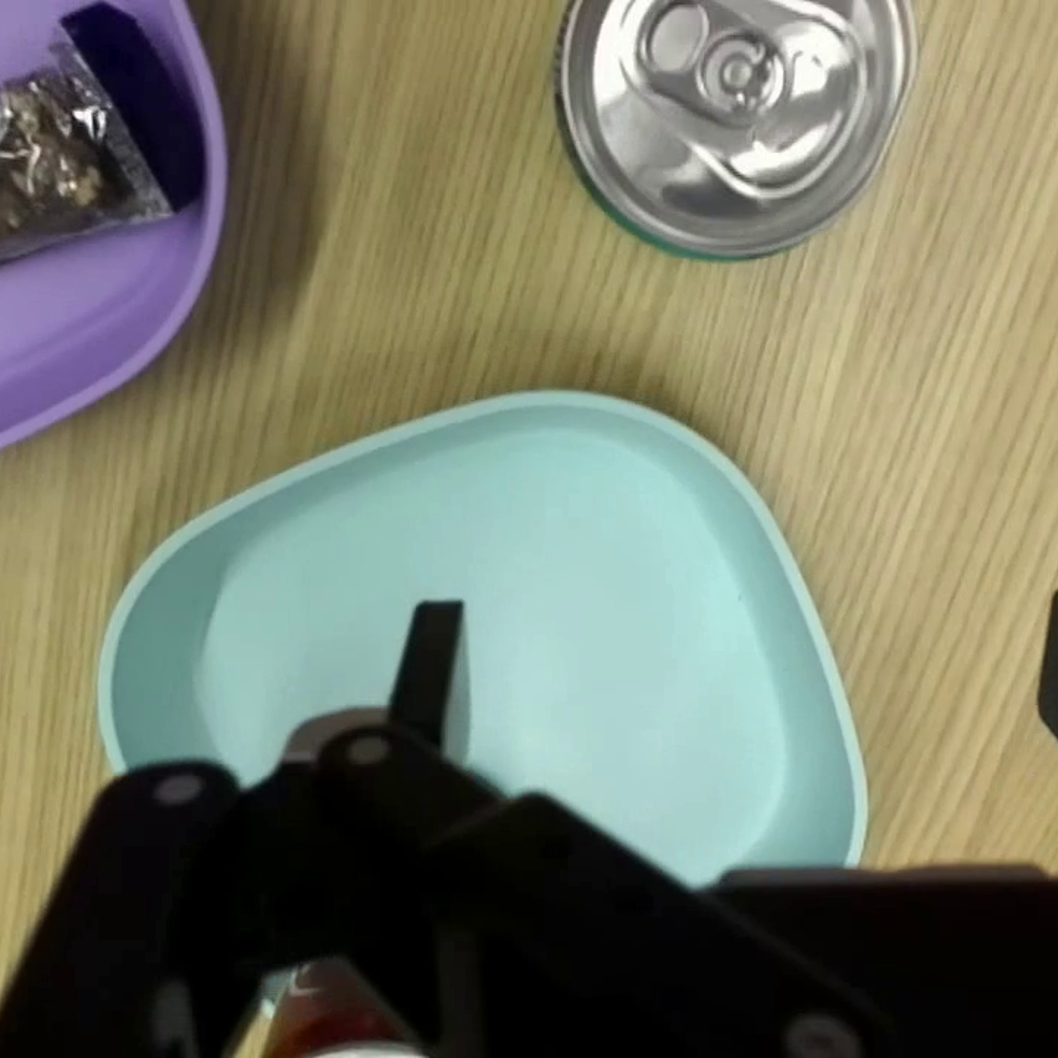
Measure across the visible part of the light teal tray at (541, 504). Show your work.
True span ≈ 17.3 cm
Opposite edges: (163, 544), (837, 677)
Span in pixels = √((837 - 163)² + (677 - 544)²) = 687 px
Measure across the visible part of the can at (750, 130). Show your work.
True span ≈ 5.2 cm
Opposite edges: (562, 130), (894, 130)
Span in pixels = 894 - 562 = 332 px
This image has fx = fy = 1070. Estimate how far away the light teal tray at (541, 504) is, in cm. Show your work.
Distance = focal length × true span / span in pixels = 1070 × 17.3 / 687 = 26.9 cm
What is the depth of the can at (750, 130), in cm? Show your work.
Distance = focal length × true span / span in pixels = 1070 × 5.2 / 332 = 16.8 cm
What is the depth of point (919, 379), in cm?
28.4
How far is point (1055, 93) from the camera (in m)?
0.264
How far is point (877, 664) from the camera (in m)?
0.308
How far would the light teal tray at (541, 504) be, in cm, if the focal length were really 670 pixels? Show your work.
Distance = focal length × true span / span in pixels = 670 × 17.3 / 687 = 16.9 cm
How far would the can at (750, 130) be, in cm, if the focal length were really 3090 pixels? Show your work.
Distance = focal length × true span / span in pixels = 3090 × 5.2 / 332 = 48.4 cm
